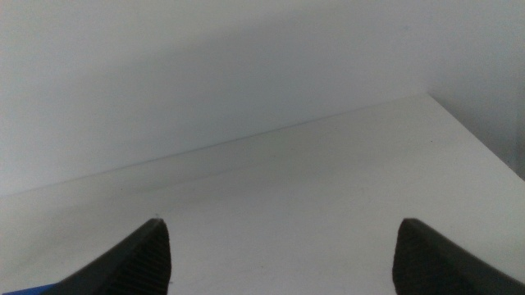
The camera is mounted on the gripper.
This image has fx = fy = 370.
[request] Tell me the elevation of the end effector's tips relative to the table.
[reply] Approx. 0.187 m
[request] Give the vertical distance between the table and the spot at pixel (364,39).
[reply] Approx. 0.116 m
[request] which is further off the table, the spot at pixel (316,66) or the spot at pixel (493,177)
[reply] The spot at pixel (316,66)
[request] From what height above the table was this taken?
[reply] Approx. 0.268 m
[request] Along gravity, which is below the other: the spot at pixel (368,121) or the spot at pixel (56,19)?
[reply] The spot at pixel (368,121)
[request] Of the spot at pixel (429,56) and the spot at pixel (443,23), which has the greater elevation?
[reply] The spot at pixel (443,23)
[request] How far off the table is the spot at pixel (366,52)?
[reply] Approx. 0.096 m
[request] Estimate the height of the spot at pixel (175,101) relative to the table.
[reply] Approx. 0.097 m
